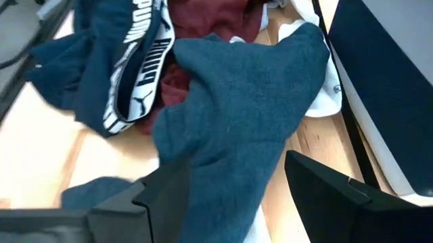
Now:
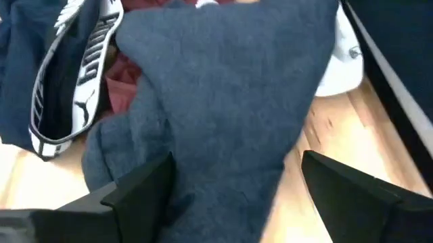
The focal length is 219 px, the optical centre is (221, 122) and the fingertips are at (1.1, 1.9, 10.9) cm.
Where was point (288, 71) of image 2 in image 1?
[292, 91]
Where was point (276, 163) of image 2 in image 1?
[281, 139]
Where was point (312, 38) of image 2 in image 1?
[310, 73]
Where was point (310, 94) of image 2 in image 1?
[306, 106]
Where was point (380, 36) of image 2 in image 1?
[357, 80]
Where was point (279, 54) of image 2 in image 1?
[287, 80]
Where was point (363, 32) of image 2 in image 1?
[345, 76]
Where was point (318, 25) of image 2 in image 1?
[314, 66]
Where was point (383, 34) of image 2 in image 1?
[357, 79]
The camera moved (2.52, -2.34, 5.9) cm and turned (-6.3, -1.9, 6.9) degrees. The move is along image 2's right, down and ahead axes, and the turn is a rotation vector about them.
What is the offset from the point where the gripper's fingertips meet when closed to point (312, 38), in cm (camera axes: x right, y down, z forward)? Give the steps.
Same point in image 1: (310, 73)
Lens distortion: small
Without the rotation = (310, 73) rotated by (6.3, 1.9, -6.9) degrees = (313, 35)
Shift in y = 35 - 38 = -3 px, too small to triangulate
Depth: about 13.3 cm
Right of the camera = (x - centre x) * depth / focal length = (312 - 221) * 13.3 / 219 = 5.5 cm
Down from the camera = (y - centre y) * depth / focal length = (38 - 122) * 13.3 / 219 = -5.1 cm
Offset = (right, down, depth) - fingertips = (5.5, -5.1, 13.3) - (1.1, 1.9, 10.9) = (4.4, -7.0, 2.4) cm
Would closing now pinch that exact spot? no
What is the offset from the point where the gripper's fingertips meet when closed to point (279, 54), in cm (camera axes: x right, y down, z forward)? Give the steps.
Same point in image 1: (287, 80)
Lens distortion: small
Without the rotation = (287, 80) rotated by (6.3, 1.9, -6.9) degrees = (290, 45)
Shift in x = 290 - 279 = 11 px
Pixels from centre = 290 - 221 = 69 px
Depth = (focal length * move right - pixels from centre * move ahead) / shift = (219 * 2.52 - 69 * 5.9) / 11 = (551.88 - 407.1) / 11 = 144.78 / 11 = 13.2 cm
Right of the camera = (x - centre x) * depth / focal length = (279 - 221) * 13.2 / 219 = 3.5 cm
Down from the camera = (y - centre y) * depth / focal length = (54 - 122) * 13.2 / 219 = -4.1 cm
Offset = (right, down, depth) - fingertips = (3.5, -4.1, 13.2) - (1.1, 1.9, 10.9) = (2.4, -6.0, 2.3) cm
Would closing now pinch that exact spot? no
